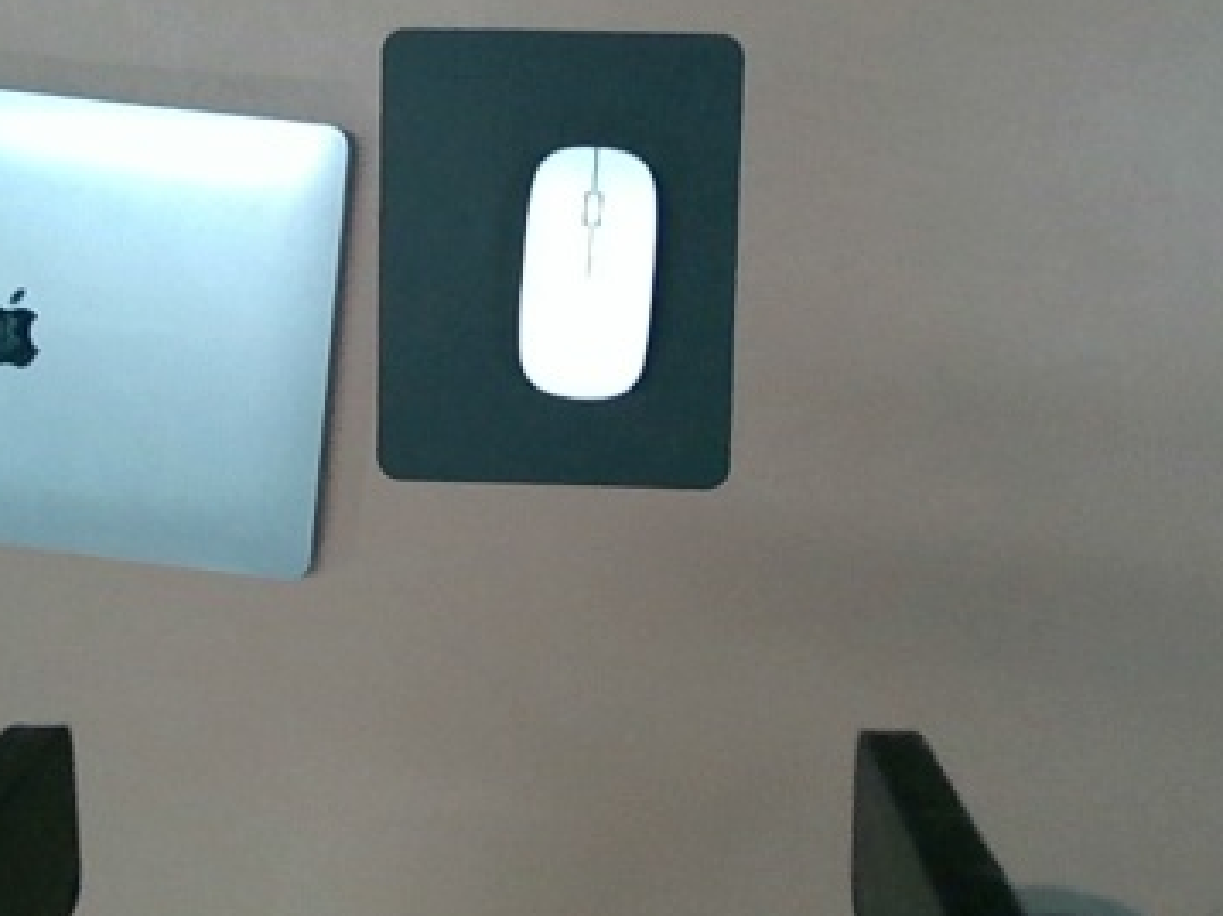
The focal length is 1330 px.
If the image centre were the origin and the x-axis pointed left, would the silver laptop's x value be negative or positive?
(a) positive (b) negative
Answer: (a) positive
To help a person at the camera spot the white mouse, should I tell them it's left or right of the silver laptop?
(a) right (b) left
Answer: (a) right
